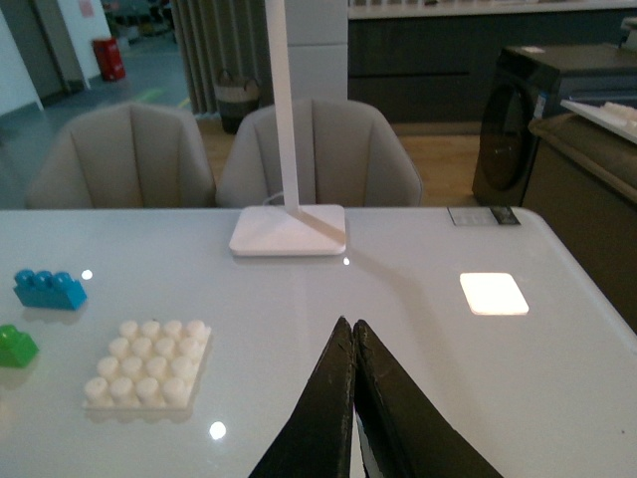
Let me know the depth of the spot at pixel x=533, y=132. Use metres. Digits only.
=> 1.692
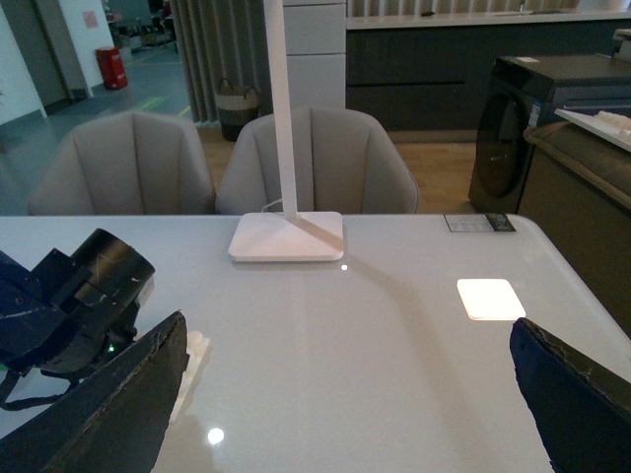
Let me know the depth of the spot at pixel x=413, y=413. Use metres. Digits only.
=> 0.476
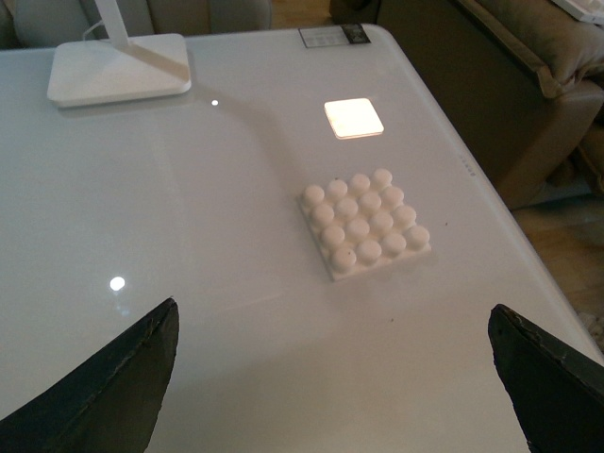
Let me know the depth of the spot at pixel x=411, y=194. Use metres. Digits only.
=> 0.526
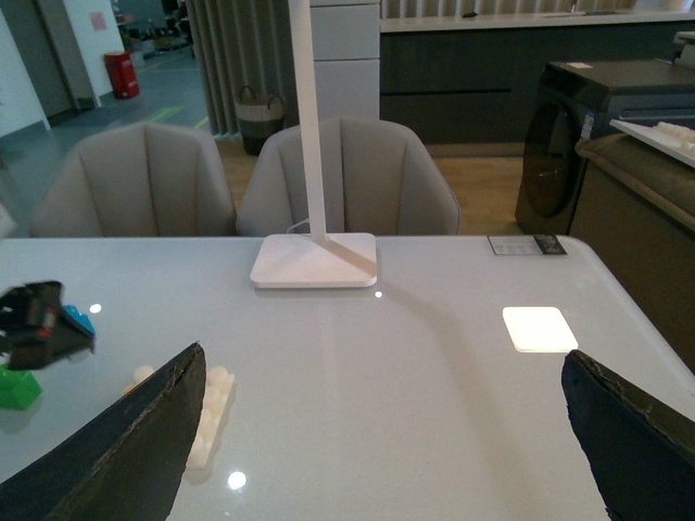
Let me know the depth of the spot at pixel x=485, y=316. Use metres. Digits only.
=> 0.677
